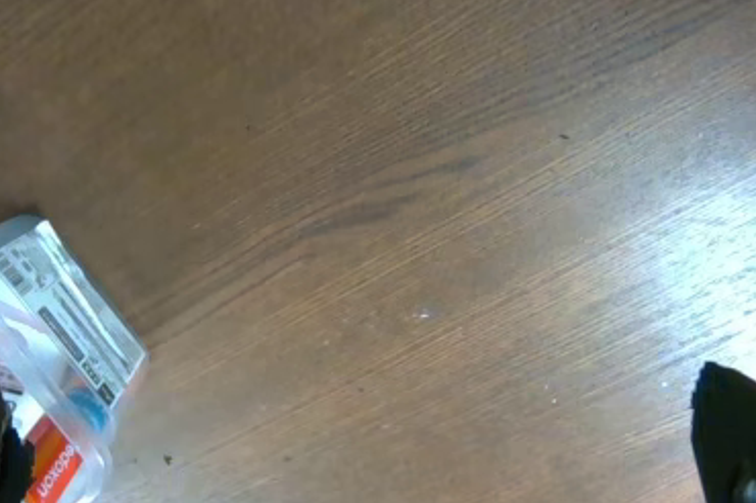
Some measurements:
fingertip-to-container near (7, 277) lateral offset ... Left 5.7in
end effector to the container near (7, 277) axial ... 7.1in
